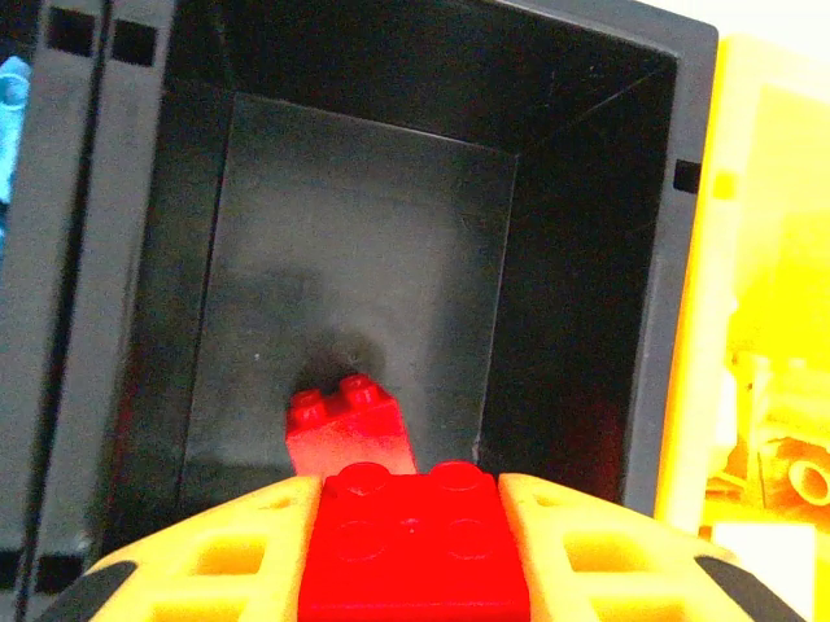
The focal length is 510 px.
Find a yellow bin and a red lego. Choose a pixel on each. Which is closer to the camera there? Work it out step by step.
Yellow bin: at (765, 259), depth ≈ 19.9 cm
Red lego: at (411, 520), depth ≈ 6.5 cm
Compare the depths: 6.5 < 19.9
Closer: red lego
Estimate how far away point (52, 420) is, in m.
0.085
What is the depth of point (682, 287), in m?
0.112
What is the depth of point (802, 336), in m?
0.186
